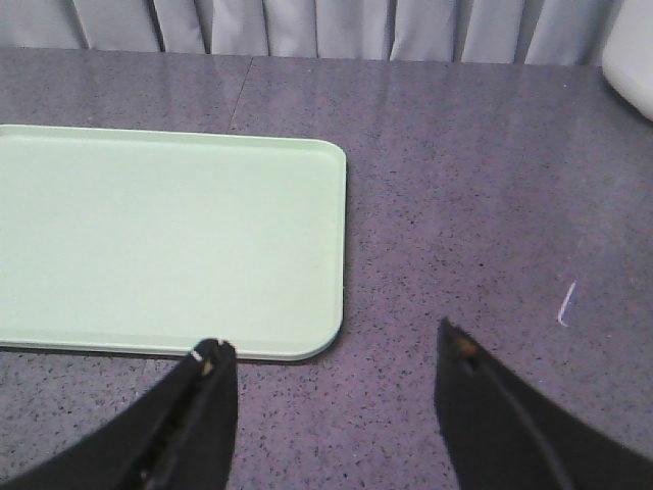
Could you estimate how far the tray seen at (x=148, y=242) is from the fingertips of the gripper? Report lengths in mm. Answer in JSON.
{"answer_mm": 316}
